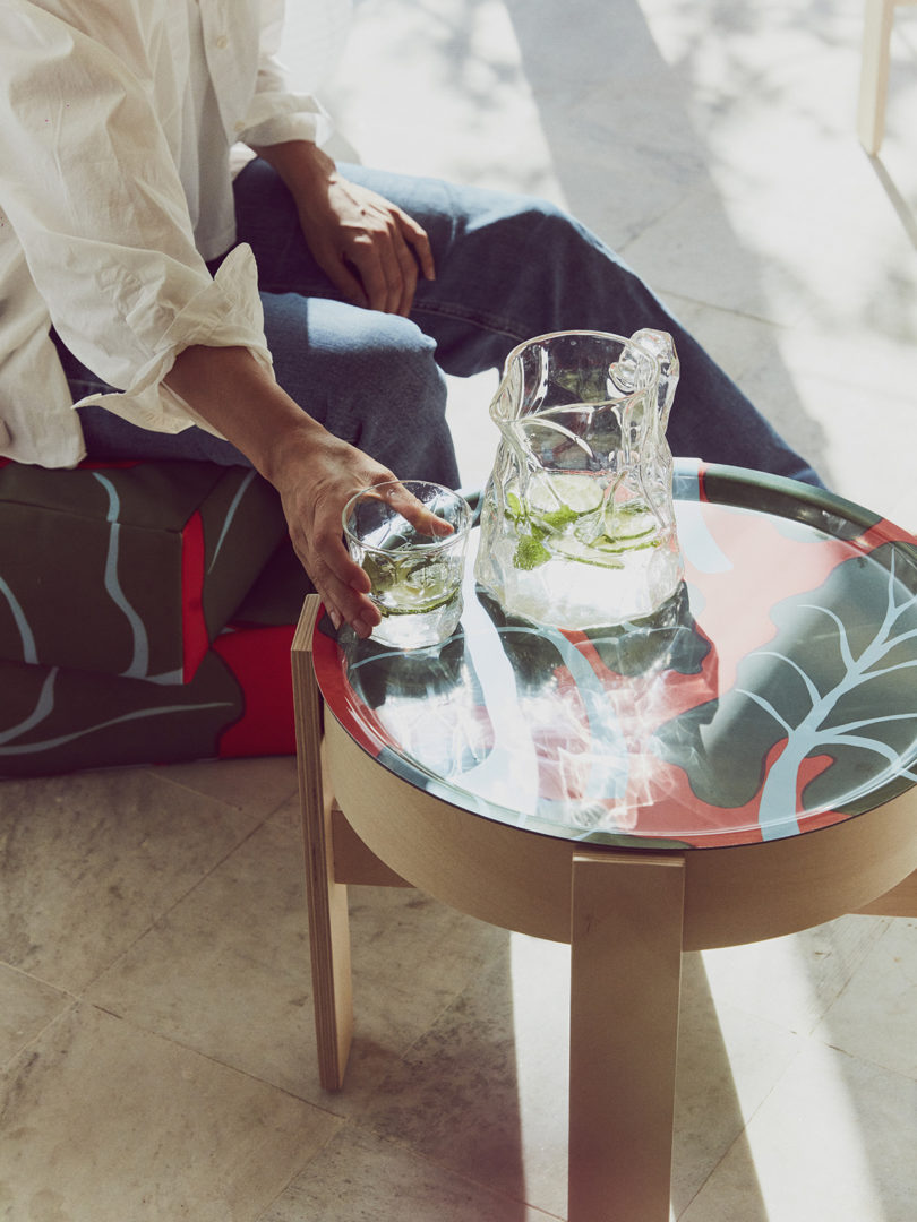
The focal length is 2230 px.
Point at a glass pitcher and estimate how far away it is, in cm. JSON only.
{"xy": [582, 482], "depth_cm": 142.3}
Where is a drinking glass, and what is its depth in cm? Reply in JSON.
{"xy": [410, 559], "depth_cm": 137.8}
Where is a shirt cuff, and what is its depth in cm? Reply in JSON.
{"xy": [191, 327], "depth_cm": 146.1}
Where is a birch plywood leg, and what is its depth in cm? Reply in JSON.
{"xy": [322, 867], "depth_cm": 146.7}
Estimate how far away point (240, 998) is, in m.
1.636
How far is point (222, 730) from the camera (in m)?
1.816
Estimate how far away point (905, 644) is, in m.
1.380
